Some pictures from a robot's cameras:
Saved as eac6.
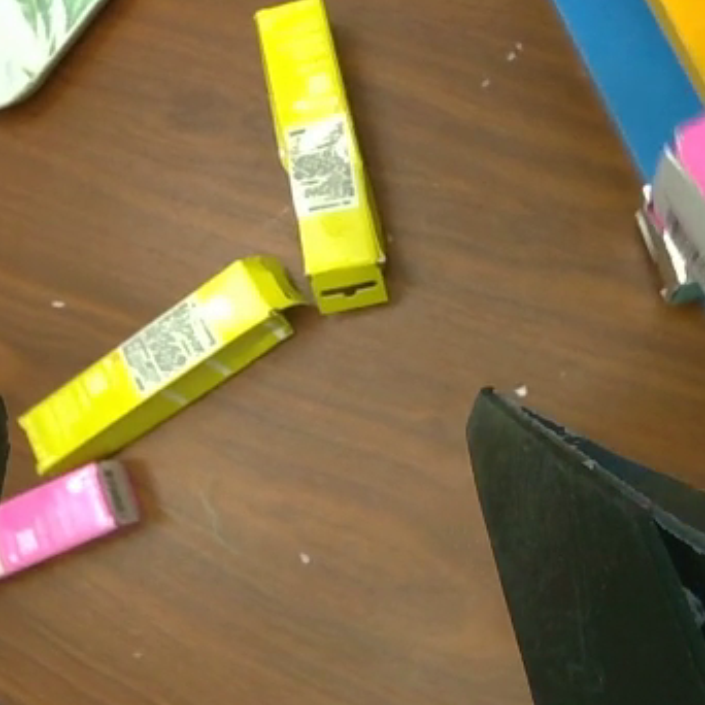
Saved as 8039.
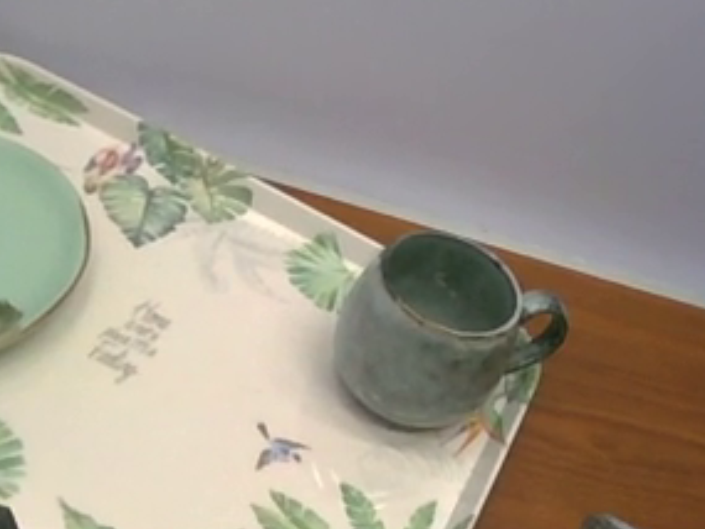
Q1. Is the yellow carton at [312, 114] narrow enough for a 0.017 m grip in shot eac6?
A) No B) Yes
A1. A

